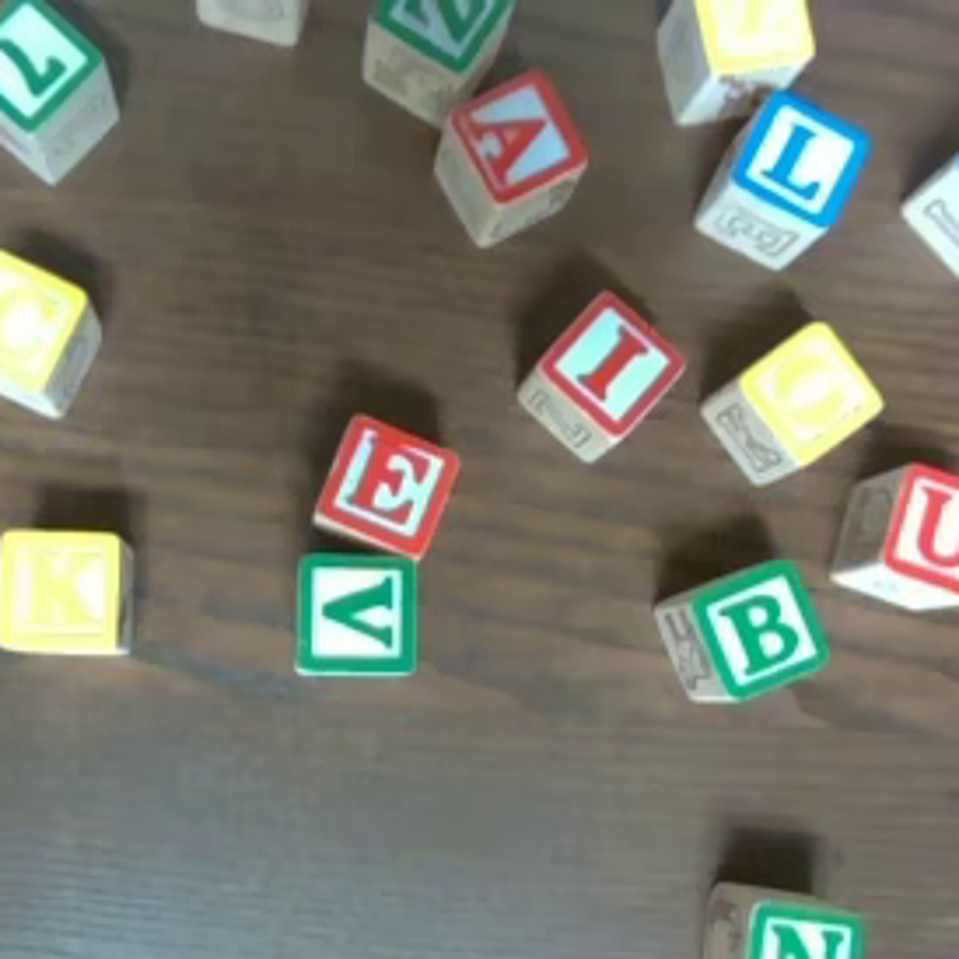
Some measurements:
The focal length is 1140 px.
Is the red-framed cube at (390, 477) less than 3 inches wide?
Yes

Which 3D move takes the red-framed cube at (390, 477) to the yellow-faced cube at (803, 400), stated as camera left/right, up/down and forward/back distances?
Right by 4.3 inches, up by 0.8 inches, forward by 0.2 inches

